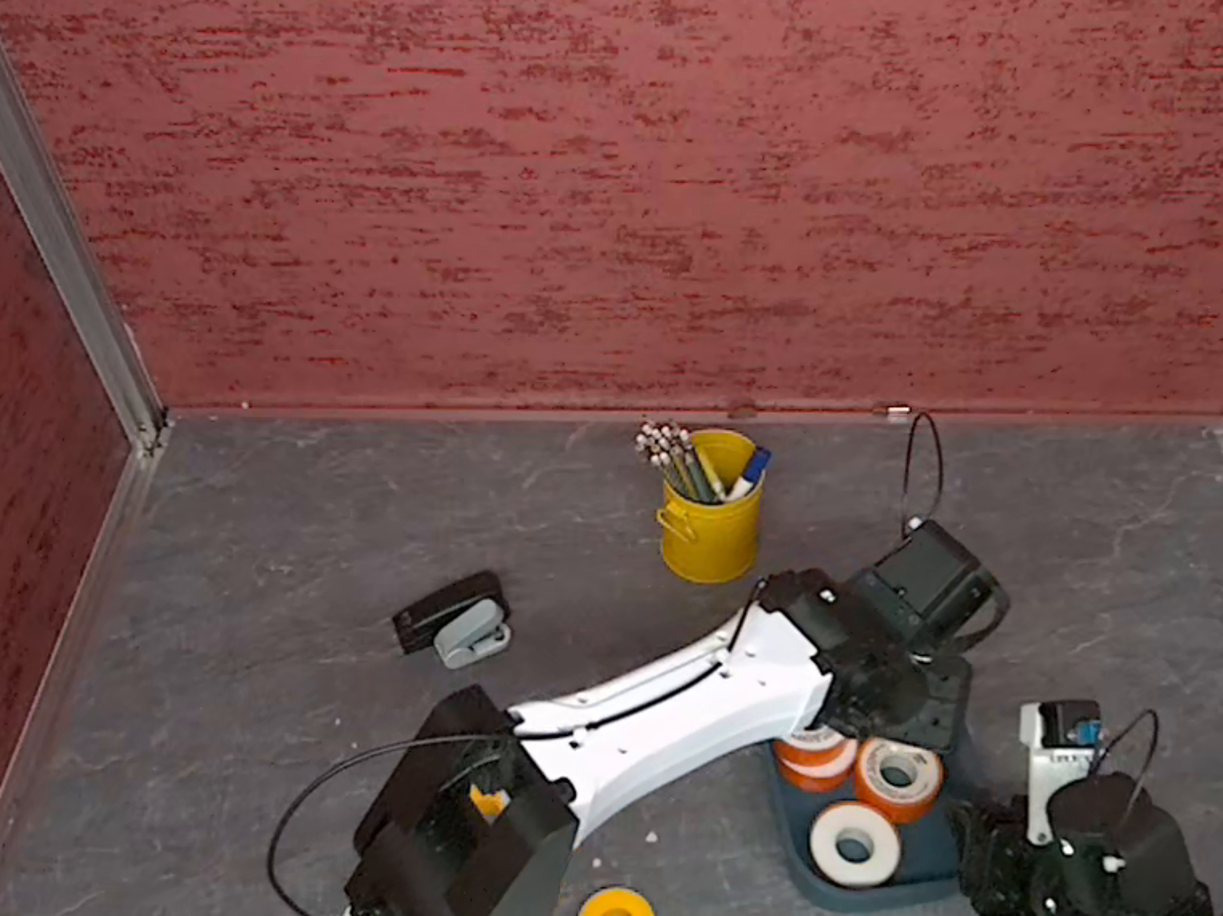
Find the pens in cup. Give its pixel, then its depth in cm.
(668, 445), 97.9 cm
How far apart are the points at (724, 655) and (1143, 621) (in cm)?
62.2
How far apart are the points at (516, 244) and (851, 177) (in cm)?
31.6
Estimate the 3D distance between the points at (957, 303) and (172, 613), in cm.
81.4
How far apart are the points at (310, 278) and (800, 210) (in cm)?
47.4
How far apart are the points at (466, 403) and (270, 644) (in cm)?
34.9
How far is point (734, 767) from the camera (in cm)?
97.9
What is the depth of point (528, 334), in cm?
118.0
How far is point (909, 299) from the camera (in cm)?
115.3
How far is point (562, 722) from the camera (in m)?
0.564
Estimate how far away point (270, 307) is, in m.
1.167
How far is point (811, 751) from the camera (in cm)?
93.1
